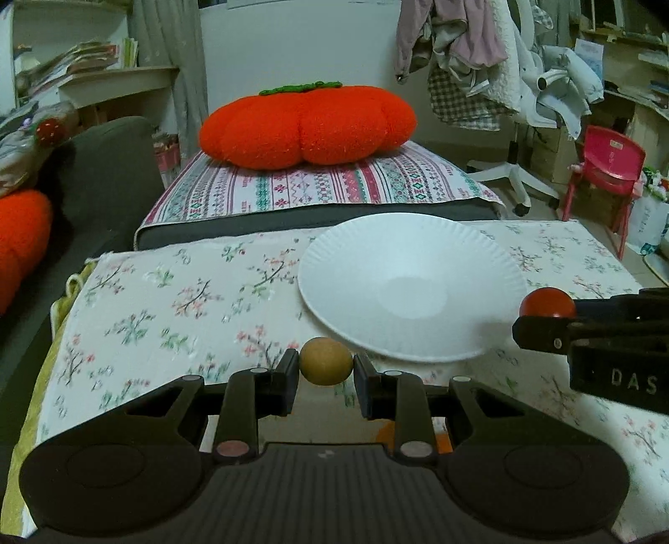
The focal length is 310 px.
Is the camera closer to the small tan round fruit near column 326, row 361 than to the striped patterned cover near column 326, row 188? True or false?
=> true
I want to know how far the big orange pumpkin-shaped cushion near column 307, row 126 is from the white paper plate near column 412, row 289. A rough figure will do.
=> 24 cm
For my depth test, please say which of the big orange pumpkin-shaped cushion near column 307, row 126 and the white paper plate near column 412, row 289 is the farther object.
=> the big orange pumpkin-shaped cushion
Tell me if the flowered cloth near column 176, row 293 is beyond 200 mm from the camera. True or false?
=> true
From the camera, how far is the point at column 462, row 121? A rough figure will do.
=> 103 cm
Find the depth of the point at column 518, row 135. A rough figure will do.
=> 116 cm
